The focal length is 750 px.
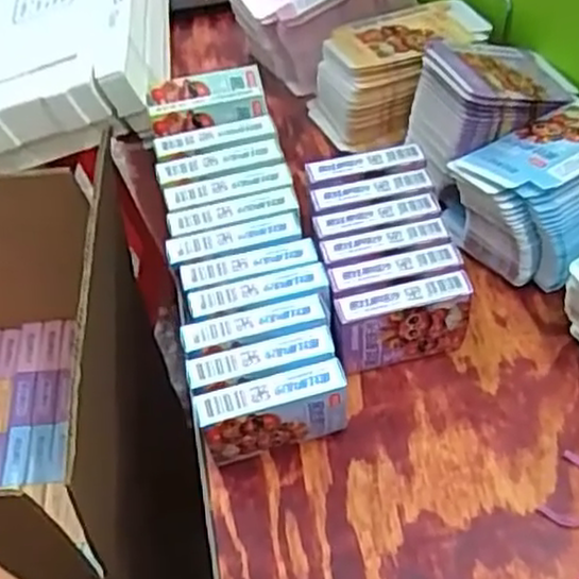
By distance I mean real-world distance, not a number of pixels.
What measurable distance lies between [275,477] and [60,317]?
0.456 meters

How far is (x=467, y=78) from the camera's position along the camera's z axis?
575 millimetres

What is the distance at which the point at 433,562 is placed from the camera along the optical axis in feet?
1.476

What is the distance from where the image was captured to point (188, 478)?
986 millimetres

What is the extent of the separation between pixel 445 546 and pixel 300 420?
0.122 meters

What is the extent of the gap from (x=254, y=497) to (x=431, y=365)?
0.522 feet

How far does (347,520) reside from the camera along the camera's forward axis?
1.543 ft

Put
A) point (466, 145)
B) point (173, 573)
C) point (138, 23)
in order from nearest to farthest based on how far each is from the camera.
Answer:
point (466, 145)
point (138, 23)
point (173, 573)

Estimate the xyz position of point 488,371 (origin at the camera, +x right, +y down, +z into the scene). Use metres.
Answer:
(0.145, 0.060, 0.532)

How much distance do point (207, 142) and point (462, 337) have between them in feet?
0.802

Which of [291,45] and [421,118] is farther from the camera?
[291,45]

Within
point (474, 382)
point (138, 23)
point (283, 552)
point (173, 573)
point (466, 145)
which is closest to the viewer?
point (283, 552)

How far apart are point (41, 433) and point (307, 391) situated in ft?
1.444

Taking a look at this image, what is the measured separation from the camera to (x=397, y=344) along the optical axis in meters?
0.519

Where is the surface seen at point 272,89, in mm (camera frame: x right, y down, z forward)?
(-12, -188, 760)

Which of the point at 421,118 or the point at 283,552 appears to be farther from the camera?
the point at 421,118

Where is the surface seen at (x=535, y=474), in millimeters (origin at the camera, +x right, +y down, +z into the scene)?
(165, 124, 479)

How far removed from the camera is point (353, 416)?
51.8 cm

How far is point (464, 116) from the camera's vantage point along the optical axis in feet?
1.860

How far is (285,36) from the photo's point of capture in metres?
0.702

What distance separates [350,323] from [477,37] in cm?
31.9

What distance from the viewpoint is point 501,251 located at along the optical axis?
0.563 metres

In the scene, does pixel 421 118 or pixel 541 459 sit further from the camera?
pixel 421 118
